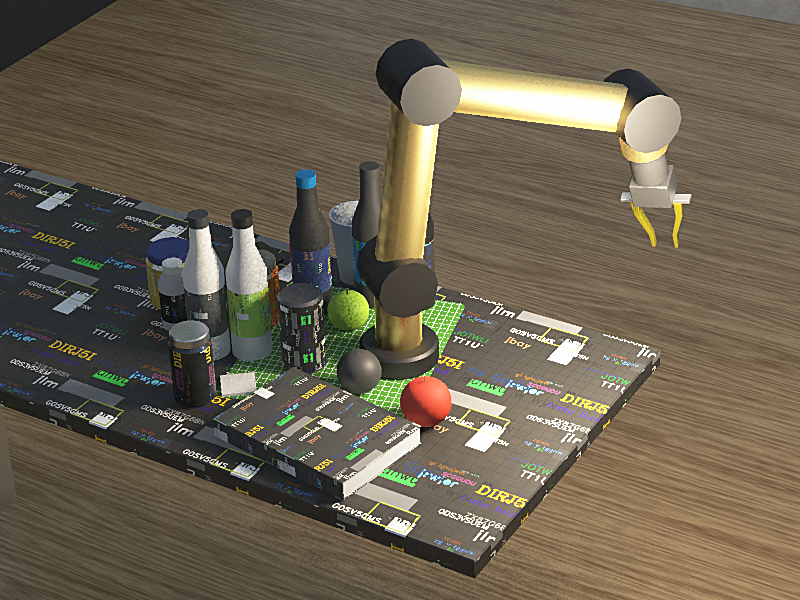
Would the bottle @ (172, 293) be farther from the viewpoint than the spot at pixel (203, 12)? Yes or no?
No.

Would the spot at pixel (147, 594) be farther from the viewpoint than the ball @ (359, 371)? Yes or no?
Yes.

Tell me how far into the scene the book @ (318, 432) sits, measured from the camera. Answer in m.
2.54 meters.

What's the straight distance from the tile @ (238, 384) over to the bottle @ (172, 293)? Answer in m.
0.20 meters.

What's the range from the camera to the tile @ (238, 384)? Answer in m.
2.69 meters.

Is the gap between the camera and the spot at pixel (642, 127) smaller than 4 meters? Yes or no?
Yes.

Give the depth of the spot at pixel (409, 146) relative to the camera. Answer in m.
2.53 meters.

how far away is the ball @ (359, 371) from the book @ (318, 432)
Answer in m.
0.13 meters.

